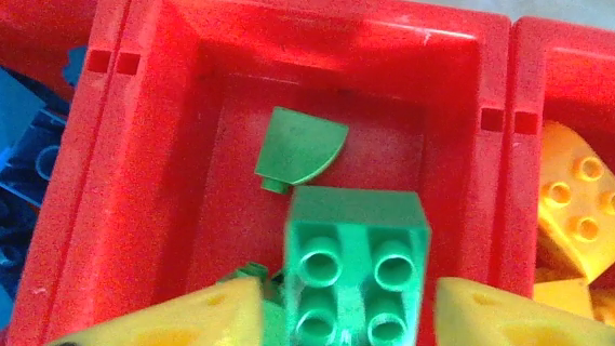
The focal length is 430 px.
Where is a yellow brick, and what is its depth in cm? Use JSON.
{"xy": [591, 221], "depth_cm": 15.7}
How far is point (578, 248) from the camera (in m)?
0.159
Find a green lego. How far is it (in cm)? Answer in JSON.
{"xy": [357, 242], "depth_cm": 8.9}
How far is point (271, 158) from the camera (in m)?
0.169
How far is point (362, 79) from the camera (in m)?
0.182
